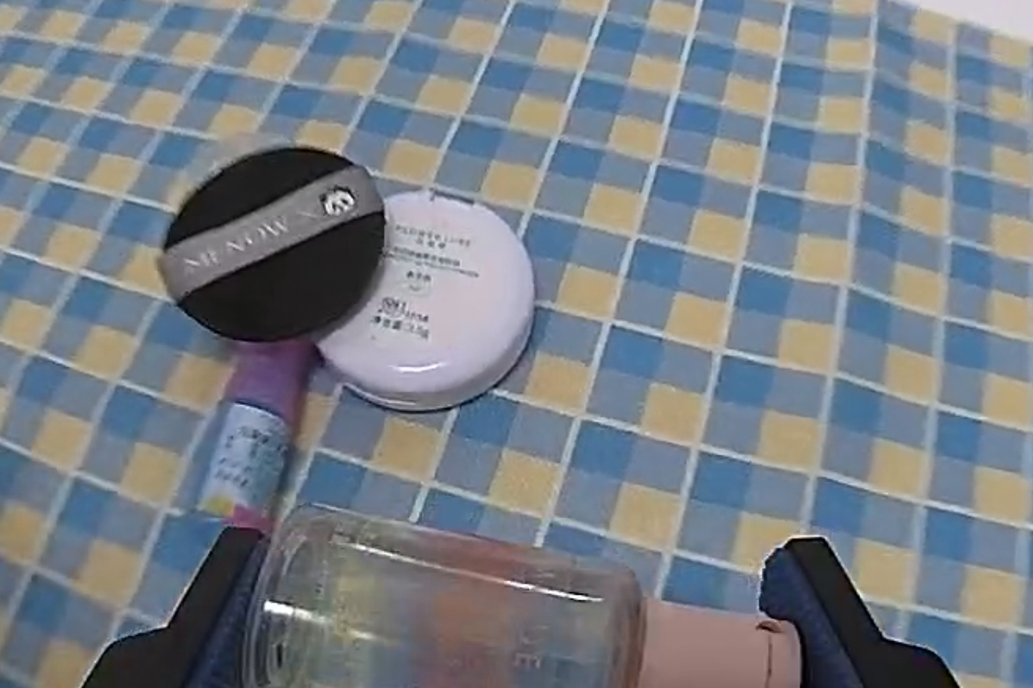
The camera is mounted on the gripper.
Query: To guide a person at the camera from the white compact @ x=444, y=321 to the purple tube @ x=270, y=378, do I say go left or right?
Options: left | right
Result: left
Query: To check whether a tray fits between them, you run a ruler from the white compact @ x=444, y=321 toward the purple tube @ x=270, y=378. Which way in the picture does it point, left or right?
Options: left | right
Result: left
